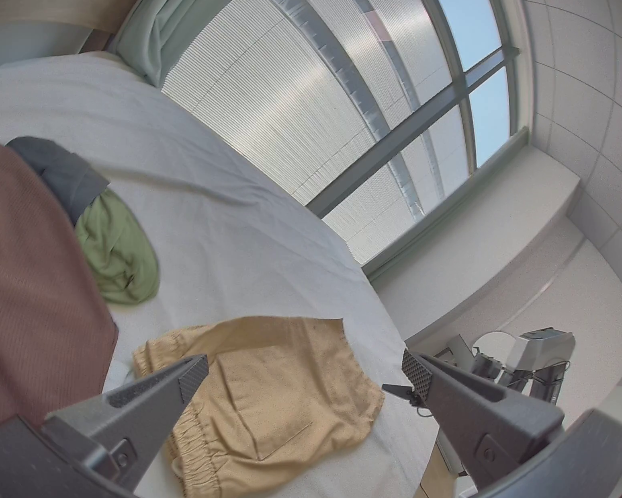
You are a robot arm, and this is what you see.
### In terms of depth, which comes first from the camera: the spot at (192, 220) or the spot at (357, 299)?
spot at (192, 220)

### Is the spot at (309, 360) at less than 6 in from the camera?
no

### does the spot at (131, 108) sit closer to the lens than the spot at (453, 214) does
yes

### Can you estimate how far the spot at (131, 108) is from the spot at (309, 360) (inches)? Digits only.
31

### How far is the spot at (245, 235) from me, looking through this camera (inches)? Digits only.
19

### For the log: distance between the spot at (453, 214) and the spot at (245, 235) (inches)? Digits only.
89

### Depth of the spot at (136, 260) from the viewer (inches)? Digits only.
7

